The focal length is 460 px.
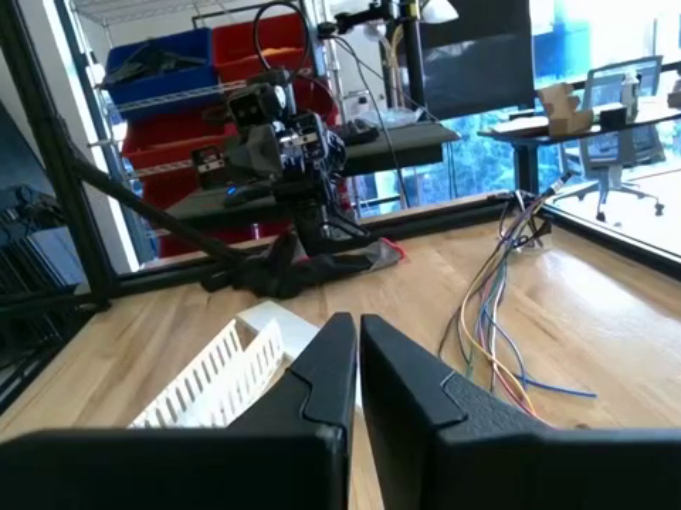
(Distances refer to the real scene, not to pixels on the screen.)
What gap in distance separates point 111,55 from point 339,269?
2.366 metres

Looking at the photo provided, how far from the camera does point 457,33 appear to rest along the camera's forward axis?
10.845 feet

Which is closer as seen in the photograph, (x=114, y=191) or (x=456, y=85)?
(x=114, y=191)

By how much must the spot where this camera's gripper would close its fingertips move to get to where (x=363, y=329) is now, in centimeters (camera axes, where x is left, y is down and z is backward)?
(0.0, -0.4, 1.4)

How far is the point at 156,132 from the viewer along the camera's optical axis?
2.519 m

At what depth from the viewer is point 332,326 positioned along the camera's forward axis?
0.094 metres

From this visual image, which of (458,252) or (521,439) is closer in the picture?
(521,439)

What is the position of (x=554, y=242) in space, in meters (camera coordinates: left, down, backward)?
(-0.291, -0.016, -0.643)

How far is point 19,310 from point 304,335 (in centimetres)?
54.4

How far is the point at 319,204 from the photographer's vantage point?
2.440ft

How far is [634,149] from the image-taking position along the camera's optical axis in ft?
10.355

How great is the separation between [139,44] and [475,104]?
2.352 metres

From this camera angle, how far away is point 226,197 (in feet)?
3.845

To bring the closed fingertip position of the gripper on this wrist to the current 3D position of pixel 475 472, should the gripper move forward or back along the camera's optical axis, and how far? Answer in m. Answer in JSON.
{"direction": "back", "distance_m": 0.062}

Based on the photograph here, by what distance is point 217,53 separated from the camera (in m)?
2.420

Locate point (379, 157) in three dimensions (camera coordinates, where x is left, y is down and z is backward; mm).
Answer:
(-90, -230, -1095)

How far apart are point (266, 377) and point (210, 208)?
80.8 centimetres

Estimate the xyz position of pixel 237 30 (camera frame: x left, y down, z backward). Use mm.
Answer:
(548, -1194, -2408)

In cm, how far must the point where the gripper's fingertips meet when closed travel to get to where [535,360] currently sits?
34.1

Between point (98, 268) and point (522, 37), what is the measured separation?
3545mm

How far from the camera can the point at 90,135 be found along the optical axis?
251.0cm

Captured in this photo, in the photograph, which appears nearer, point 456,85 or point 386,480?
point 386,480

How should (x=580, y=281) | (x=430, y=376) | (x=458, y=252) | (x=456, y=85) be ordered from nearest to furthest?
1. (x=430, y=376)
2. (x=580, y=281)
3. (x=458, y=252)
4. (x=456, y=85)

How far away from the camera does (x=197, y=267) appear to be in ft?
2.509

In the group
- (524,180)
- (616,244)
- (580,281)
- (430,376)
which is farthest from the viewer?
(524,180)

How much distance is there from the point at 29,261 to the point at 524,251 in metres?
2.532

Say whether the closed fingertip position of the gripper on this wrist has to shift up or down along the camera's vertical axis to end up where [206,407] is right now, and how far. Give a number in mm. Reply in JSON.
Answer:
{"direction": "down", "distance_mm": 98}
